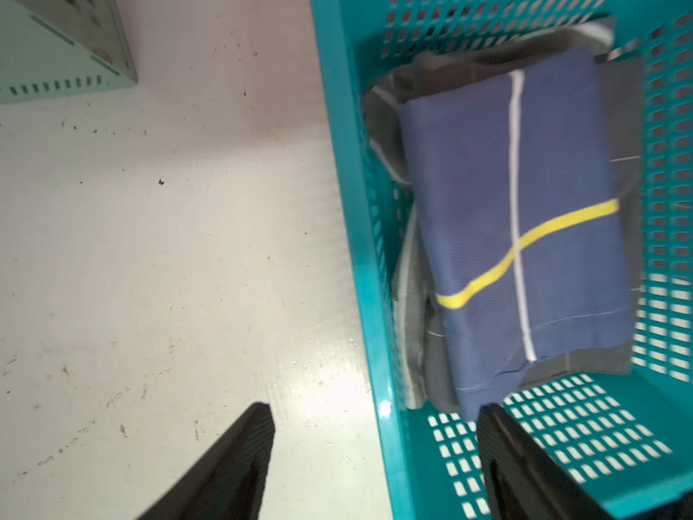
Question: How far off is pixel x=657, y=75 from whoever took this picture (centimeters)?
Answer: 18.9 cm

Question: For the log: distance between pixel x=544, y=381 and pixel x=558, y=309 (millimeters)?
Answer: 69 mm

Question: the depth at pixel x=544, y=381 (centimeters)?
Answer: 23.8 cm

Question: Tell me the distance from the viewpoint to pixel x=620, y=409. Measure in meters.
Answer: 0.226 m

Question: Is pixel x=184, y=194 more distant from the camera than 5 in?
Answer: yes

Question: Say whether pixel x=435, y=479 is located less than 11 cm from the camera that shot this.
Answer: no

